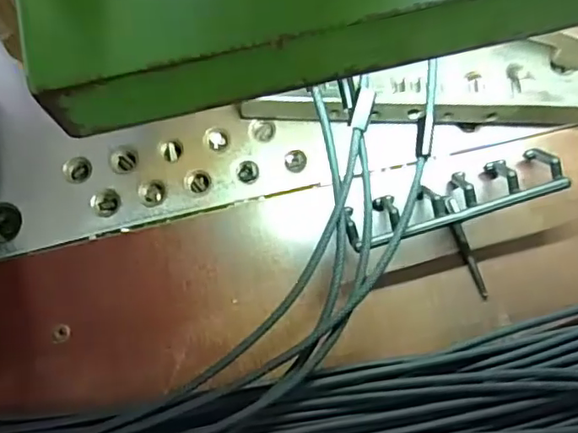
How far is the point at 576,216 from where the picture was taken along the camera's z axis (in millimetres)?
303

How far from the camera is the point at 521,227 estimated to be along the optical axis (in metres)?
0.302

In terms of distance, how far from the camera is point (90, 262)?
303 mm

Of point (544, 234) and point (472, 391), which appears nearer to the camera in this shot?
point (472, 391)

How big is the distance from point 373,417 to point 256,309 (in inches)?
2.95

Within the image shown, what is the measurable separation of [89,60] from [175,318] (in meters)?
0.158

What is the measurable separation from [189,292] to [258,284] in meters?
0.035

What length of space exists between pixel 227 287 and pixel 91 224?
78 millimetres

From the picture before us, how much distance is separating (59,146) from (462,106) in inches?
8.43

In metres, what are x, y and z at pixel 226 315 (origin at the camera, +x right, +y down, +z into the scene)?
(-0.031, 0.049, 0.292)

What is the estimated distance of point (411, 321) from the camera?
11.48 inches

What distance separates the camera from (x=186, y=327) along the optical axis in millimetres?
291

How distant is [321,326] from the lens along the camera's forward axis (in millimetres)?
271

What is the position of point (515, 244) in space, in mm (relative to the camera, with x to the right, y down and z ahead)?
(115, 14, 301)

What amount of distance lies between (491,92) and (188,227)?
0.559ft

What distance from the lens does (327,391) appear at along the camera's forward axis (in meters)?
0.270

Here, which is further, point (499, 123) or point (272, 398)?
point (499, 123)

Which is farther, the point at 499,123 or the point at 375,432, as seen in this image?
the point at 499,123

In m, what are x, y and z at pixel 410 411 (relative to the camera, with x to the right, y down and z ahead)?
(0.055, 0.088, 0.267)

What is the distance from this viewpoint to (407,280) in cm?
29.6

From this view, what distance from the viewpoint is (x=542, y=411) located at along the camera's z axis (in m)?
0.260
